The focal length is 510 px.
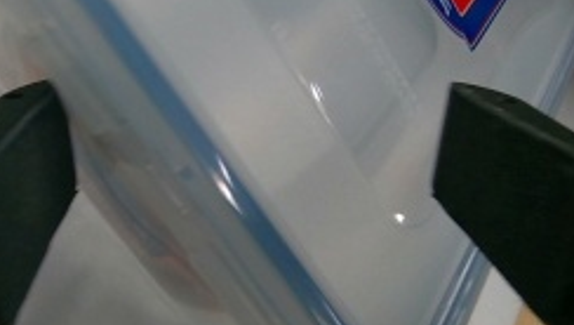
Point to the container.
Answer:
(252, 78)

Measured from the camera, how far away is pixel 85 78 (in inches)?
3.41

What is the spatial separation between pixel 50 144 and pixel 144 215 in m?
0.027

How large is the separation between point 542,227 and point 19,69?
10.3cm

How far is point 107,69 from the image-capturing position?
3.29 inches

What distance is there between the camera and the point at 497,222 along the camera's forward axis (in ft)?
0.320

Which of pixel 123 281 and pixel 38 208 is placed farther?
pixel 123 281

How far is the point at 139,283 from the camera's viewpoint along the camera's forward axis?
0.141 meters

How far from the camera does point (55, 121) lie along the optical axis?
0.297 ft

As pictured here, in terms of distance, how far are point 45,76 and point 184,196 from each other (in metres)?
0.036

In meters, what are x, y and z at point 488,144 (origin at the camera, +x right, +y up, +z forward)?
(0.036, 0.003, 0.098)

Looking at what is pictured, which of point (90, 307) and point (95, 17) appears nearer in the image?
point (95, 17)

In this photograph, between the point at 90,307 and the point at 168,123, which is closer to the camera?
the point at 168,123

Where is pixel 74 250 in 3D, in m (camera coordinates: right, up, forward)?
(-0.058, -0.024, 0.135)

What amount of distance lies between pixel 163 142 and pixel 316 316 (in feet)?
0.142

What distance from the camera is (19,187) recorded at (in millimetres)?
77

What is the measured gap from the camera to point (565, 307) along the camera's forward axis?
0.087 meters

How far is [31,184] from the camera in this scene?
8.1 centimetres
